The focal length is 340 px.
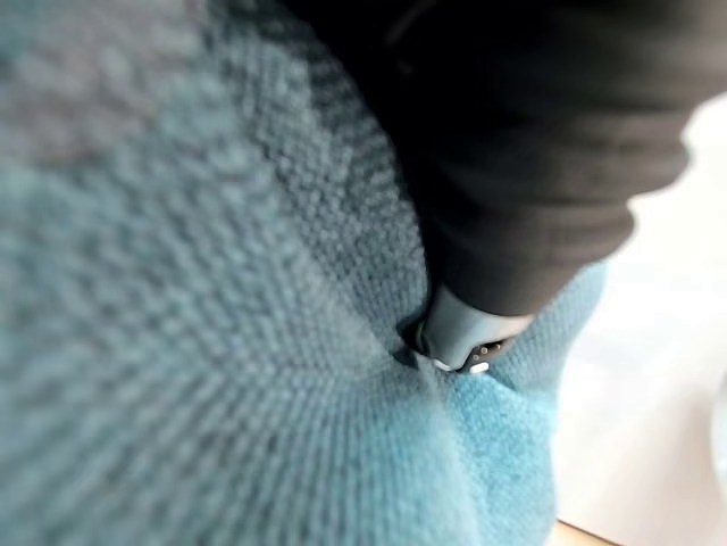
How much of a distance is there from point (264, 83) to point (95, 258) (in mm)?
36

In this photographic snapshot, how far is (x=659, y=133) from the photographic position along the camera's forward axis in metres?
0.049

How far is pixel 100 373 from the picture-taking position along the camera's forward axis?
0.138 feet

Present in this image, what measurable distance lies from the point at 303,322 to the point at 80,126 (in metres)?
0.041

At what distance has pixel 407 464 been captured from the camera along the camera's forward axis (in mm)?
67

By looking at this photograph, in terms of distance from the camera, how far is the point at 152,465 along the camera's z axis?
0.043m

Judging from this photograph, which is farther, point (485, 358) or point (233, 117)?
point (485, 358)

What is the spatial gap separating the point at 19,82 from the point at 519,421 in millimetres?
117

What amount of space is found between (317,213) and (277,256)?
0.039ft

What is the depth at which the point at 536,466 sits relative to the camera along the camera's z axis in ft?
0.316

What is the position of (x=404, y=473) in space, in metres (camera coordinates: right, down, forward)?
(0.006, 0.037, 0.066)

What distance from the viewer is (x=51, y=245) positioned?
41 mm

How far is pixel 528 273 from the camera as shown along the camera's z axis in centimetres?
6.5

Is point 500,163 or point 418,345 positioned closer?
point 500,163

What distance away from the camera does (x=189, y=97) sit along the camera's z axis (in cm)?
5.0

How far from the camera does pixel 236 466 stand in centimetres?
4.9

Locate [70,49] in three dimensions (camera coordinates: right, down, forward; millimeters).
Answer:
(-37, -28, 41)

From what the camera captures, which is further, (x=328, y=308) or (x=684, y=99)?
(x=328, y=308)

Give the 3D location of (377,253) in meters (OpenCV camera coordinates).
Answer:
(0.001, -0.006, 0.070)

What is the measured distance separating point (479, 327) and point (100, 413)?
0.065 meters

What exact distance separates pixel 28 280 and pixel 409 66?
59 millimetres
